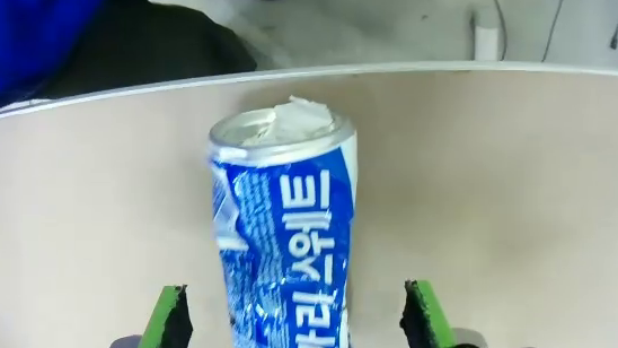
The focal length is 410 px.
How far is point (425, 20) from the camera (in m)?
0.812
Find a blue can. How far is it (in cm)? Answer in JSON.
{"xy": [284, 188], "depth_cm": 12.5}
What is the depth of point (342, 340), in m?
0.158
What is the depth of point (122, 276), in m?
0.215
